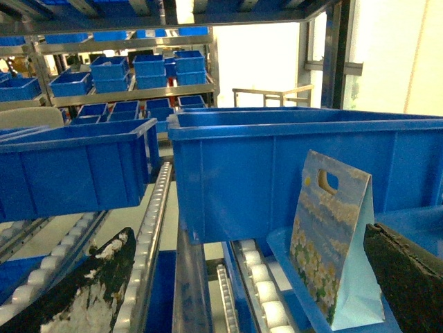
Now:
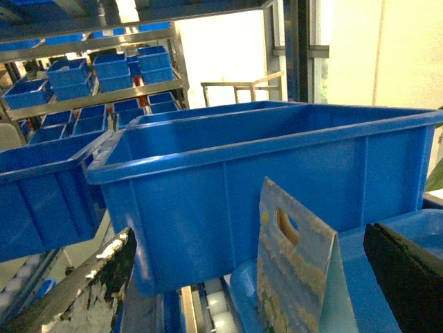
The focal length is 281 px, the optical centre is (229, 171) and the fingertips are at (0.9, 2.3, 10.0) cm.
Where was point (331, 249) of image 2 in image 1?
[366, 188]
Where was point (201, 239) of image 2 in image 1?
[247, 201]
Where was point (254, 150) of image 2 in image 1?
[300, 130]
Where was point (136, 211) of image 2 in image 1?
[200, 167]
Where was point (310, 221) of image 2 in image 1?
[349, 172]
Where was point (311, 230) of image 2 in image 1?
[350, 178]
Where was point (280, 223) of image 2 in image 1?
[320, 184]
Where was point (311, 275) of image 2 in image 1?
[346, 212]
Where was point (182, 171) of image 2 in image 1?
[241, 139]
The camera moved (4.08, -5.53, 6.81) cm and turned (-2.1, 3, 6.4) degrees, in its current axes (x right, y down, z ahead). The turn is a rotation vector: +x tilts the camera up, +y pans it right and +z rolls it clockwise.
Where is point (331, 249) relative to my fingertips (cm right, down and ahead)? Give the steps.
Same point in image 1: (366, 188)
Lens distortion: small
With the camera's turn undone = (366, 188) rotated by (2.1, -3, -6.4) degrees = (349, 163)
Shift in y = 163 - 249 = -86 px
Pixels from centre = 163 - 171 = -8 px
Depth = (focal length * move down - pixels from centre * move ahead) / shift = (281 * (-5.53) - (-8) * 6.81) / (-86) = (-1553.93 - (-54.48)) / (-86) = -1499.45 / (-86) = 17.4 cm
Right of the camera = (x - centre x) * depth / focal length = (331 - 229) * 17.4 / 281 = 6.3 cm
Down from the camera = (y - centre y) * depth / focal length = (249 - 171) * 17.4 / 281 = 4.8 cm
From the fingertips = (right, down, depth) - fingertips = (6.3, 4.8, 17.4) - (0.9, 2.3, 10.0) = (5.4, 2.5, 7.4) cm
If I closed now, would that point be between the fingertips? no
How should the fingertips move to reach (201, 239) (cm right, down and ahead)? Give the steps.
Same point in image 1: (247, 201)
Lens distortion: small
With the camera's turn undone = (247, 201) rotated by (2.1, -3, -6.4) degrees = (235, 189)
Shift in y = 189 - 239 = -50 px
Pixels from centre = 189 - 171 = 18 px
Depth = (focal length * move down - pixels from centre * move ahead) / shift = (281 * (-5.53) - 18 * 6.81) / (-50) = (-1553.93 - 122.58) / (-50) = -1676.51 / (-50) = 33.5 cm
Right of the camera = (x - centre x) * depth / focal length = (201 - 229) * 33.5 / 281 = -3.3 cm
Down from the camera = (y - centre y) * depth / focal length = (239 - 171) * 33.5 / 281 = 8.1 cm
From the fingertips = (right, down, depth) - fingertips = (-3.3, 8.1, 33.5) - (0.9, 2.3, 10.0) = (-4.2, 5.8, 23.5) cm
If I closed now, would that point be between the fingertips? no
